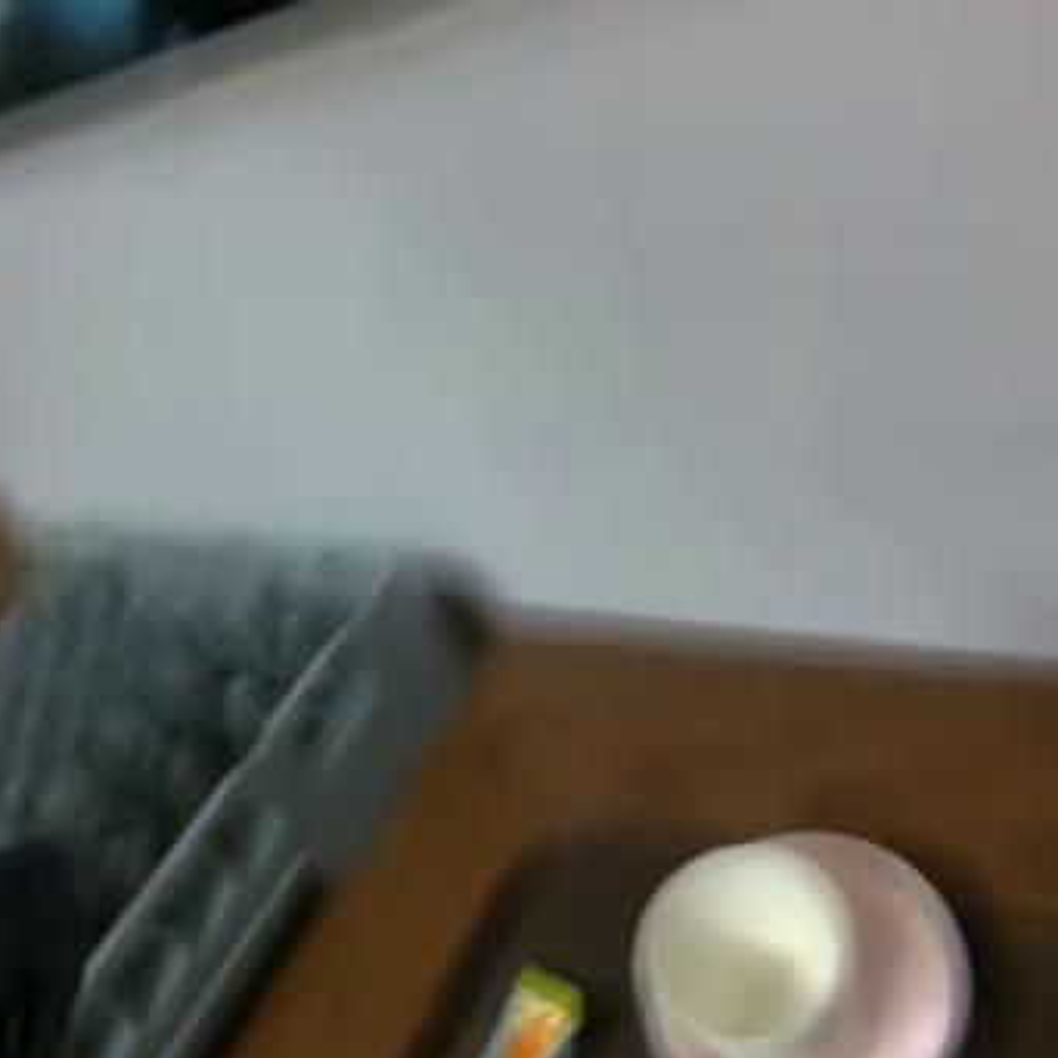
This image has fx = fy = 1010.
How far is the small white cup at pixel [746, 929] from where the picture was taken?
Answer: 380 mm or so.
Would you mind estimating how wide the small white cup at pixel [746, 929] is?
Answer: The small white cup at pixel [746, 929]: about 78 mm.
